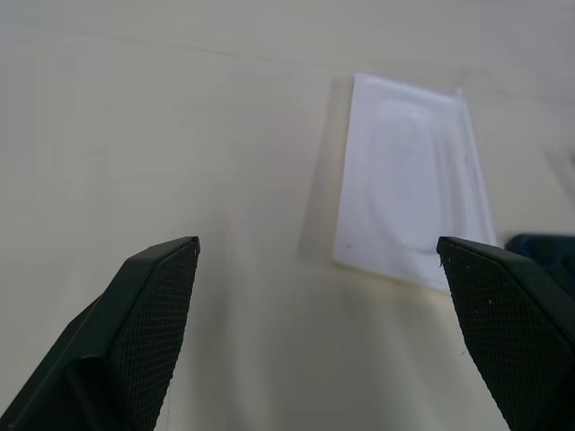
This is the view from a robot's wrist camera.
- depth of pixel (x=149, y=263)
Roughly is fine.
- ~7 centimeters
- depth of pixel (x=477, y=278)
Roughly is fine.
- ~8 centimeters
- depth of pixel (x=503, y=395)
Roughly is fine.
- ~7 centimeters
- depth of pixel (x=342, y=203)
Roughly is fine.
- ~20 centimeters
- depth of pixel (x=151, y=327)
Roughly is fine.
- ~7 centimeters
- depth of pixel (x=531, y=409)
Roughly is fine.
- ~6 centimeters
